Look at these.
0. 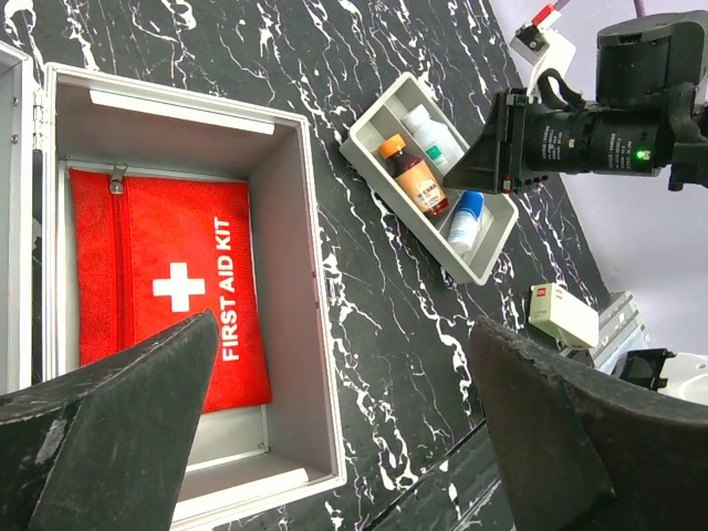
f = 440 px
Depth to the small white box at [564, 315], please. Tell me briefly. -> It's roughly 58.4 cm from the lens.
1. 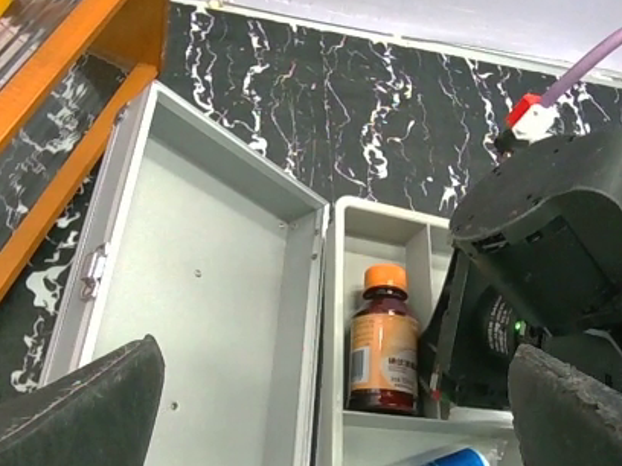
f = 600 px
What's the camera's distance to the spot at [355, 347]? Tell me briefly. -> I'd estimate 37.9 cm.
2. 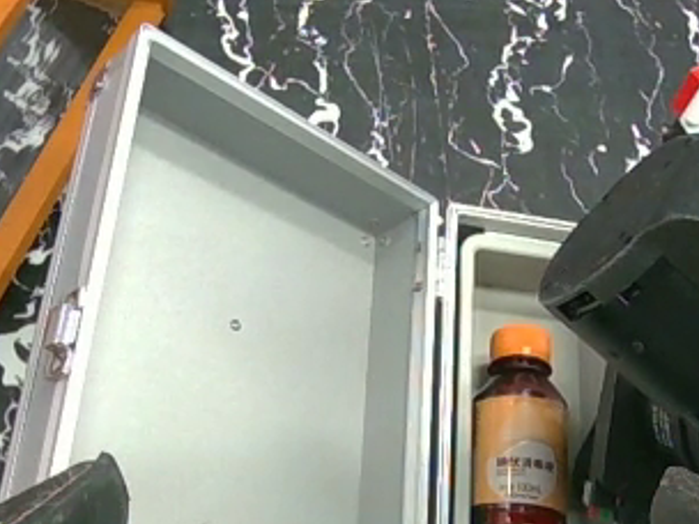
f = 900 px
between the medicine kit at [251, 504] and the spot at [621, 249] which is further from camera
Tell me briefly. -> The medicine kit at [251, 504].
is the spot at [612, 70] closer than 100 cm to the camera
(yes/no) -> Yes
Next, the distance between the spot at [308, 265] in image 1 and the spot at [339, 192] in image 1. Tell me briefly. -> ~19.3 cm
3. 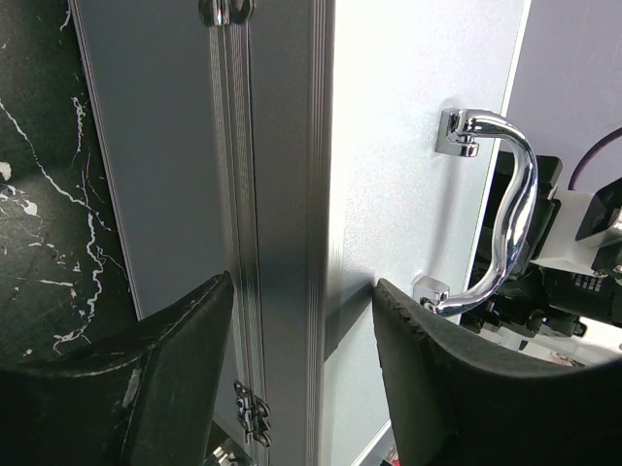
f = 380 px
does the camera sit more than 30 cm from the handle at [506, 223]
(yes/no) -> No
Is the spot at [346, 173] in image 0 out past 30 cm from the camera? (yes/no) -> Yes
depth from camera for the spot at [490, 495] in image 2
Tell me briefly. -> Depth: 36.8 cm.
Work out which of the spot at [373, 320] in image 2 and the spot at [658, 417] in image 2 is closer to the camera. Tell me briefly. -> The spot at [658, 417] in image 2 is closer to the camera.
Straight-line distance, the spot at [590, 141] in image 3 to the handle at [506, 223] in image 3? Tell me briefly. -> 59.3 cm or so.
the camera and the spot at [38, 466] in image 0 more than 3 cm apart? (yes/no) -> Yes
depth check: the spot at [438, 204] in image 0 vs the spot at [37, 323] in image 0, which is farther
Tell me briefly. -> The more distant is the spot at [438, 204] in image 0.
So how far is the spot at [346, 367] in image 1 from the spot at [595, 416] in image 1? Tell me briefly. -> It's about 30.6 cm.
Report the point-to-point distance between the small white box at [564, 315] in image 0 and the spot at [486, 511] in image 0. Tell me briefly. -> My estimate is 27.1 cm.
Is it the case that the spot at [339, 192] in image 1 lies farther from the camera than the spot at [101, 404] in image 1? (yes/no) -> Yes
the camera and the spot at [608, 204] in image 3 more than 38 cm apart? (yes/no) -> No
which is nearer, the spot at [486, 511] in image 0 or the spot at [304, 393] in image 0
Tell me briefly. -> Going with the spot at [304, 393] in image 0.
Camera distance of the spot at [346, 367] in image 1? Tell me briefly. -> Around 39.4 cm.
